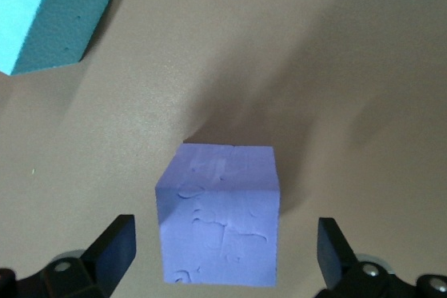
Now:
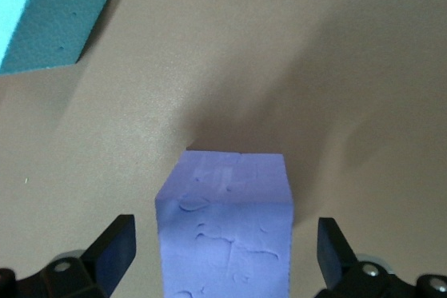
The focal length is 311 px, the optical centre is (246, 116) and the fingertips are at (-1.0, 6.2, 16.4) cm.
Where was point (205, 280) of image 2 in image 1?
[200, 260]
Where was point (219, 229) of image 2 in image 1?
[213, 214]
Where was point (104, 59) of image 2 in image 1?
[106, 58]
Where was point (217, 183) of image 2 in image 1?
[211, 173]
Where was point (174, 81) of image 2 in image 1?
[172, 78]
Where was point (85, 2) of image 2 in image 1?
[89, 6]
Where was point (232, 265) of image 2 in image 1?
[225, 247]
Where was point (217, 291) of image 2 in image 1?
[212, 270]
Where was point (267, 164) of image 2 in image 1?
[258, 155]
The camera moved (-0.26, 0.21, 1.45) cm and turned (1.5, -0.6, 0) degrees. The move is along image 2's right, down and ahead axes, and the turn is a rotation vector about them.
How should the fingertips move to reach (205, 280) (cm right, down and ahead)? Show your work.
Match in image 1: (200, 260)
Lens distortion: small
With the camera's turn undone = (200, 260) rotated by (-1.5, 0.6, 0) degrees = (203, 270)
Disparity in y = 270 - 280 = -10 px
Pixels from centre = 270 - 116 = 154 px
Depth = (focal length * move down - pixels from centre * move ahead) / disparity = (311 * 0.21 - 154 * 1.45) / (-10) = (65.31 - 223.3) / (-10) = -157.99 / (-10) = 15.8 cm
Right of the camera = (x - centre x) * depth / focal length = (205 - 246) * 15.8 / 311 = -2.1 cm
Down from the camera = (y - centre y) * depth / focal length = (280 - 116) * 15.8 / 311 = 8.3 cm
From the fingertips = (right, down, depth) - fingertips = (-2.1, 8.3, 15.8) - (-1.0, 6.2, 16.4) = (-1.1, 2.1, -0.6) cm
Between the fingers? no
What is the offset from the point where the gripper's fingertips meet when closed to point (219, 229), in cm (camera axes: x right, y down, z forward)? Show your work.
Match in image 1: (213, 214)
Lens distortion: small
With the camera's turn undone = (213, 214) rotated by (-1.5, 0.6, 0) degrees = (216, 223)
Disparity in y = 223 - 229 = -6 px, too small to triangulate
Depth by eye: about 14.2 cm
Right of the camera = (x - centre x) * depth / focal length = (219 - 246) * 14.2 / 311 = -1.2 cm
Down from the camera = (y - centre y) * depth / focal length = (229 - 116) * 14.2 / 311 = 5.2 cm
From the fingertips = (right, down, depth) - fingertips = (-1.2, 5.2, 14.2) - (-1.0, 6.2, 16.4) = (-0.2, -1.0, -2.2) cm
Between the fingers? maybe
